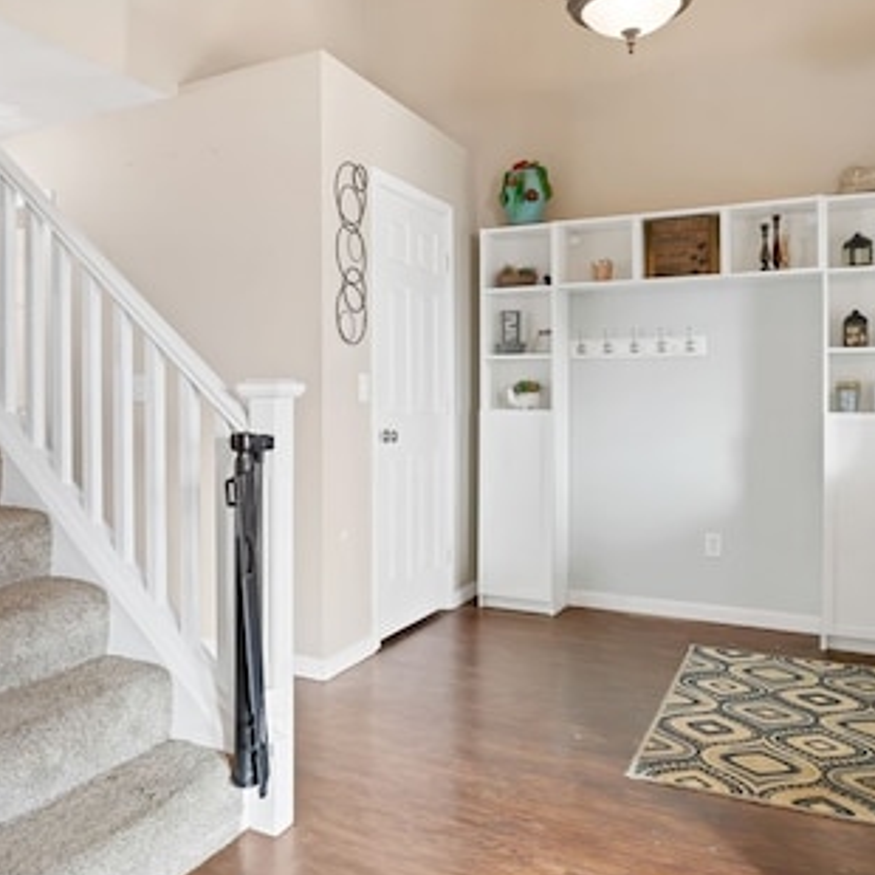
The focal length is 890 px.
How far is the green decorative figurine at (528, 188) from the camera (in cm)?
495.3
